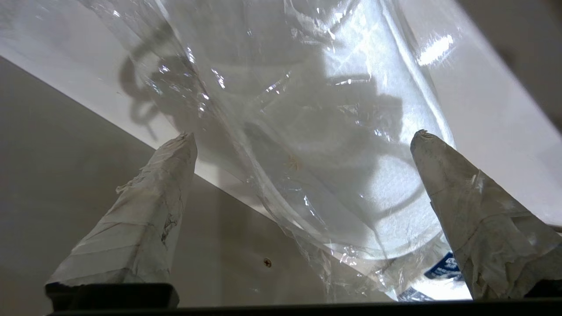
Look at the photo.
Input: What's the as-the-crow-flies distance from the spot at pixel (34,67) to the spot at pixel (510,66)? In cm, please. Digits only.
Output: 27.3
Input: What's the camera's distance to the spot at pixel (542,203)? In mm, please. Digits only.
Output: 204
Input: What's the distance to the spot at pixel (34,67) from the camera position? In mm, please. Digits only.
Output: 165
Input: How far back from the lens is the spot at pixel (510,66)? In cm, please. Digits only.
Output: 15.5
